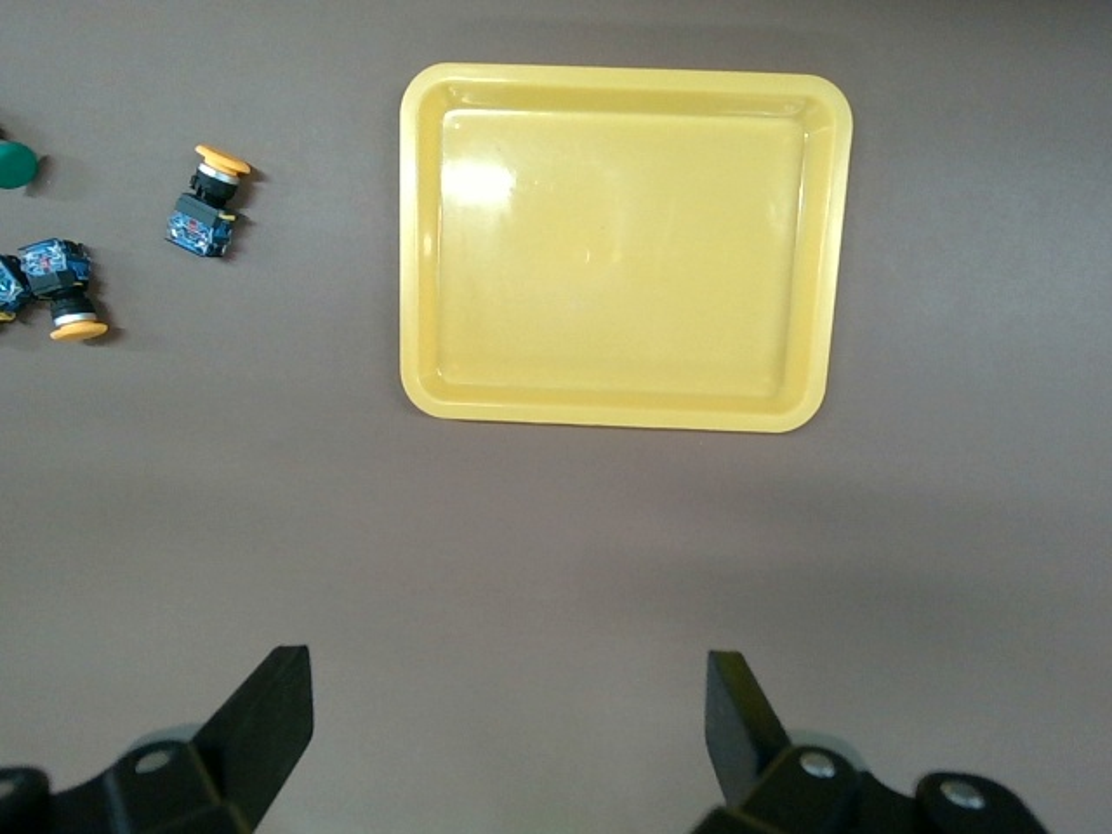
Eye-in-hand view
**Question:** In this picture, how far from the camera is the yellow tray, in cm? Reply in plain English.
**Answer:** In this image, the depth of the yellow tray is roughly 53.2 cm.

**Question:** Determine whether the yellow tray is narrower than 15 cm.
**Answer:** No.

